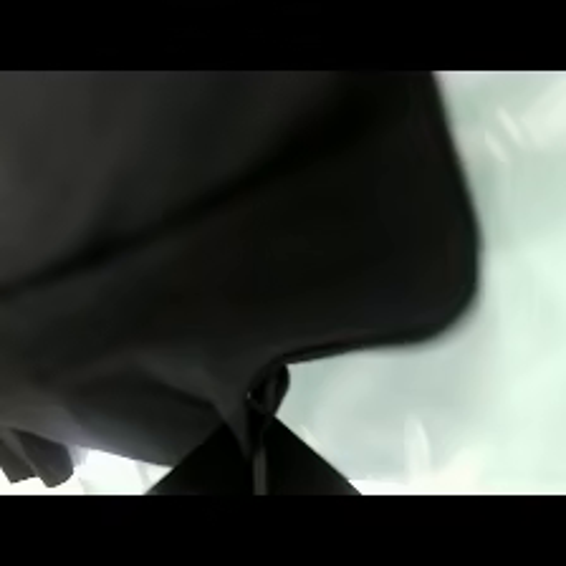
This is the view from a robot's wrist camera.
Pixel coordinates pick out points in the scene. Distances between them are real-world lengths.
> Measure the straight-line distance from the point at <509, 382> to the point at <451, 375>. Say it as you would aloud.
Two centimetres
> I'm wondering how far the point at <521, 226> is from the point at <370, 405>. Say it as you would aloud.
Eleven centimetres
> what is distance between the point at <529, 175> and the point at <521, 400>
Say it as you would aloud.
Eight centimetres
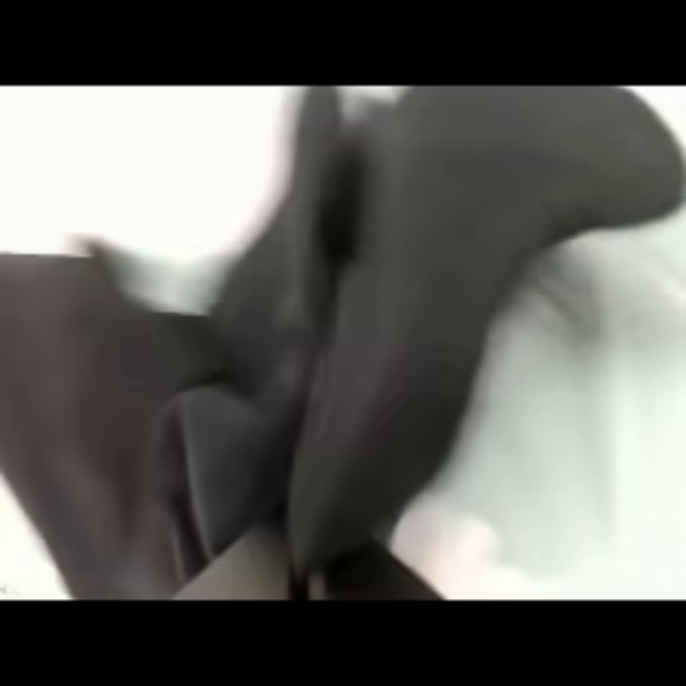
> Measure the straight-line distance from the point at <218, 580> to the point at <672, 479>. Say it as you would aloud.
Twelve centimetres
> I'm wondering how far the point at <234, 571> is from the point at <656, 332>. Say it as you would aloud.
Eleven centimetres
> what is distance between the point at <666, 341> and the point at <399, 577>
Say it as you would aloud.
Nine centimetres
